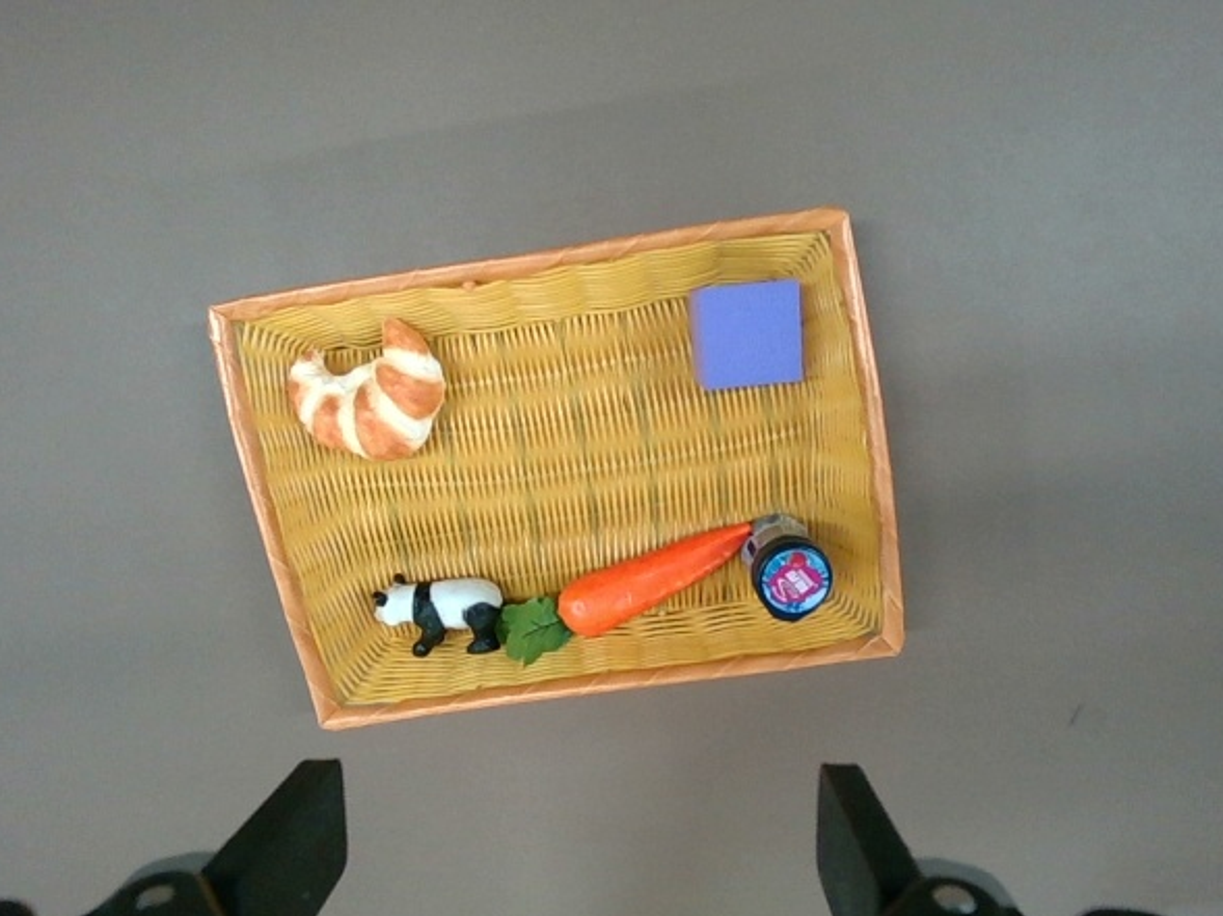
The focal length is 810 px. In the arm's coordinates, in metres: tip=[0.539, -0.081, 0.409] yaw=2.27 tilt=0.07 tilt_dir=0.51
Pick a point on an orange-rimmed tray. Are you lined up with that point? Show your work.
Orange-rimmed tray: pixel (561, 435)
Where the gripper would land: (624, 503)
Error right in the picture: about -0.043 m
Error up in the picture: about 0.049 m
Picture right, in the arm's axes = (cos(yaw), sin(yaw)) = (cos(2.27), sin(2.27)) = (-0.644, 0.765)
Picture up, in the arm's axes = (-sin(yaw), cos(yaw)) = (-0.765, -0.644)
Move = error right * picture right + error up * picture up = -0.043 * (-0.644, 0.765) + 0.049 * (-0.765, -0.644) = (-0.010, -0.064) m
Goal = tip + move = (0.539, -0.081) + (-0.010, -0.064) = (0.529, -0.145) m
Distance to move = sqrt((-0.010)^2 + (-0.064)^2) = 0.065 m
Lined up (within 0.02 m)? 0.065 >= 0.02, so no
